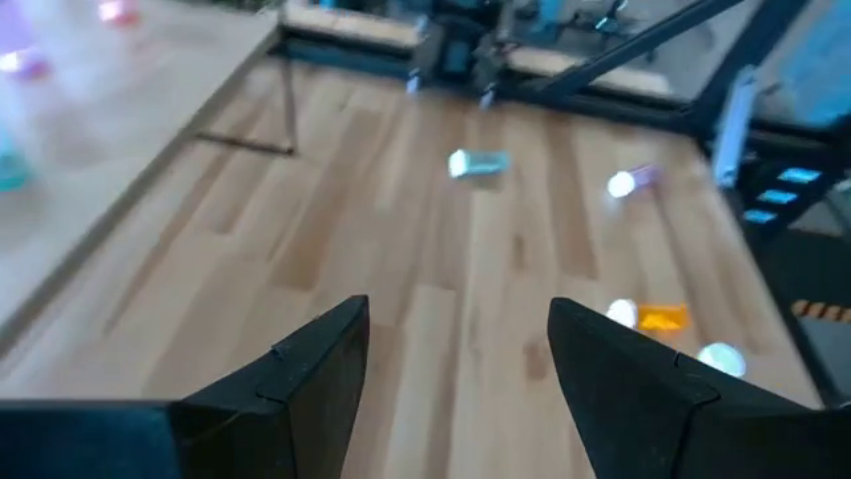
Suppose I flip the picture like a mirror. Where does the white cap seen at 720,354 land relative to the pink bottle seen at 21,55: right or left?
Left
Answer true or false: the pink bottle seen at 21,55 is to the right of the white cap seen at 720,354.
False
